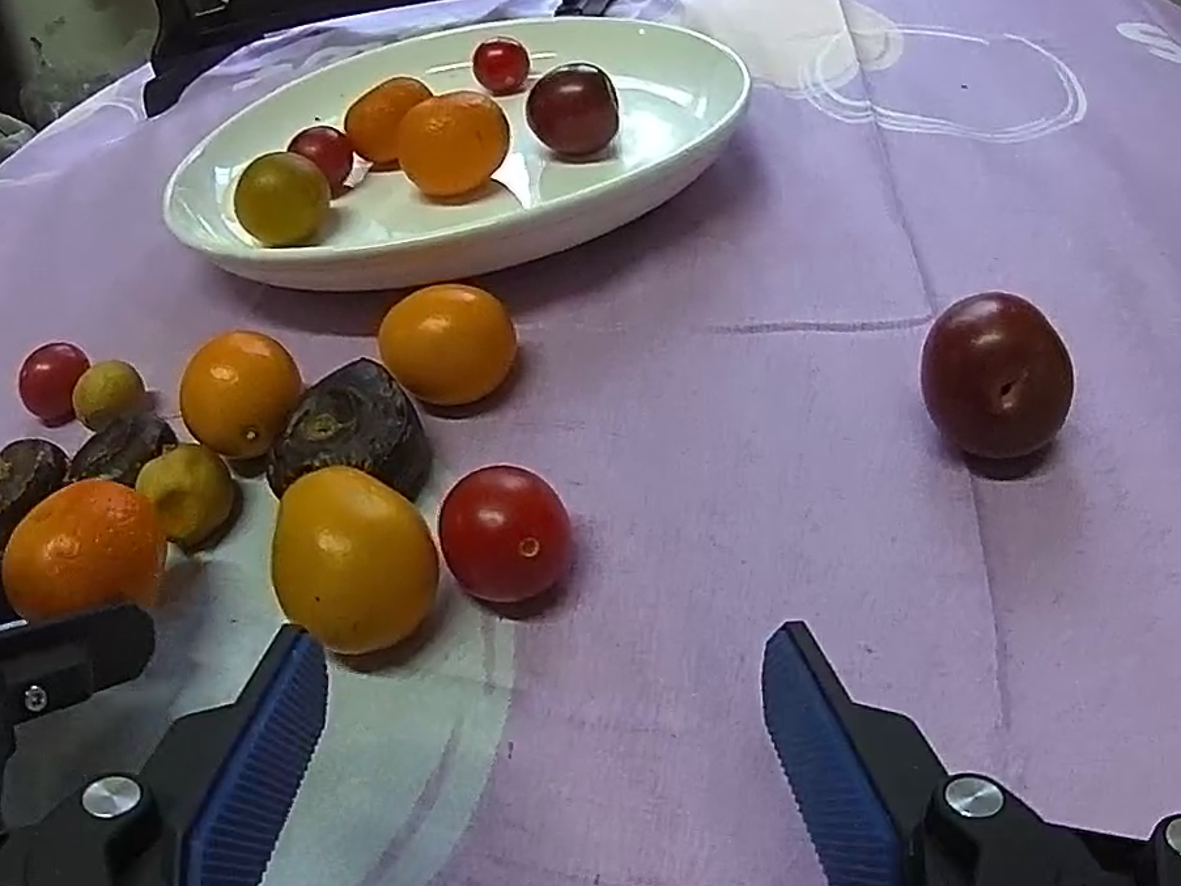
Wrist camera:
Query: i need the depth for the white plate
[A] 26 inches
[B] 7 inches
[C] 14 inches
[D] 48 inches
Result: C
Query: For my lab report, what is the width of the red tomato at column 502, row 522?
[A] 2 inches
[B] 1 inch
[C] 3 inches
Result: B
Query: please estimate depth for the red tomato at column 502, row 522
[A] 7 inches
[B] 4 inches
Result: A
